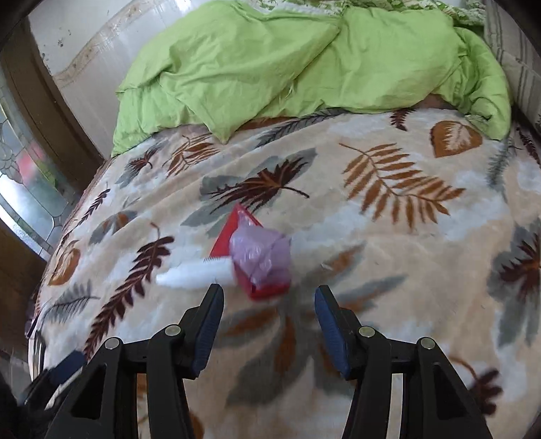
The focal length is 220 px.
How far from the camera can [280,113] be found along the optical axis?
0.38 m

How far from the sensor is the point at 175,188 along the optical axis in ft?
1.02

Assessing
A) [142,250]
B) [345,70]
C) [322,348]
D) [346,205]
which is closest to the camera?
[322,348]

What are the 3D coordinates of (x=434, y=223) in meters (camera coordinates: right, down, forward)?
(0.163, 0.001, 0.170)

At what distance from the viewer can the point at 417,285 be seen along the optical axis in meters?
0.14

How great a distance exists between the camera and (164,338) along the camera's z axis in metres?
0.07

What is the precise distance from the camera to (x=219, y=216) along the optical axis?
0.25 metres

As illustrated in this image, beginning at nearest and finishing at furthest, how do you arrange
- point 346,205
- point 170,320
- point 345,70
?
point 170,320 < point 346,205 < point 345,70

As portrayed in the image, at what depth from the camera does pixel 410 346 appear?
0.06 m

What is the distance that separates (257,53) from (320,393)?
47.4 centimetres

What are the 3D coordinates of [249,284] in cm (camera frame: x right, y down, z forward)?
(-1.7, 5.1, 16.5)

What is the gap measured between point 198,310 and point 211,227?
0.517ft

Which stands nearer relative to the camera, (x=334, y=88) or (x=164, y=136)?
(x=334, y=88)

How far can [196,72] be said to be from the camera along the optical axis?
33.2 cm

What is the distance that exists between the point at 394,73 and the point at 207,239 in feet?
1.37

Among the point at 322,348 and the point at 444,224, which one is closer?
the point at 322,348

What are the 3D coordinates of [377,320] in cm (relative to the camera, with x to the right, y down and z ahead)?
(8.2, 7.6, 13.6)

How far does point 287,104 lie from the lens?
1.216 feet

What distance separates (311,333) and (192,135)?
437 millimetres

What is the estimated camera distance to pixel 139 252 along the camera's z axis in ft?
0.81

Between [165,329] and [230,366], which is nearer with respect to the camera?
[165,329]

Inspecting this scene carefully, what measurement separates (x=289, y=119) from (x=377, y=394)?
406 mm

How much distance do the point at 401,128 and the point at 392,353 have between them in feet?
1.12
